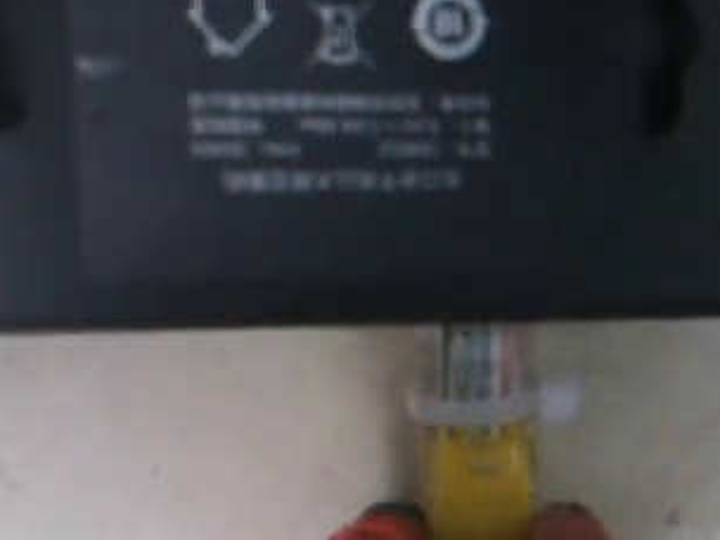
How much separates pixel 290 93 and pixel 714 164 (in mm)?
38

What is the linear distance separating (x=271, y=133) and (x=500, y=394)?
1.31 inches

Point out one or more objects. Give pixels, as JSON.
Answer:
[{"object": "clear plug", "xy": [477, 384]}]

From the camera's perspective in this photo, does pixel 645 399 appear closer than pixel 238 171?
No

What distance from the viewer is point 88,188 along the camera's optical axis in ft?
0.319

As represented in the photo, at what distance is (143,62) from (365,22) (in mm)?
18

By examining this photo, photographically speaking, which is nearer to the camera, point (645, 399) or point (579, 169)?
point (579, 169)

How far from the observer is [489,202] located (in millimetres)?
100

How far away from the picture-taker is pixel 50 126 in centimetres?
9.6

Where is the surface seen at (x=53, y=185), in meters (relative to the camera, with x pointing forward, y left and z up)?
(0.097, 0.024, 0.007)

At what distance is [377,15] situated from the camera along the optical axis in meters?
0.097

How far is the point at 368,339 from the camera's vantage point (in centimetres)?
13.0

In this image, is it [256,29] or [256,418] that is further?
[256,418]

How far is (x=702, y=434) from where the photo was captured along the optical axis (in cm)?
13.3

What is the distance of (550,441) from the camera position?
0.131m

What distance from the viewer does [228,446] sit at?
13.2 centimetres

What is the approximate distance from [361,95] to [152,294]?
0.079 ft

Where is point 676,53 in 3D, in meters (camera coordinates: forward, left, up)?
(0.099, -0.027, 0.019)
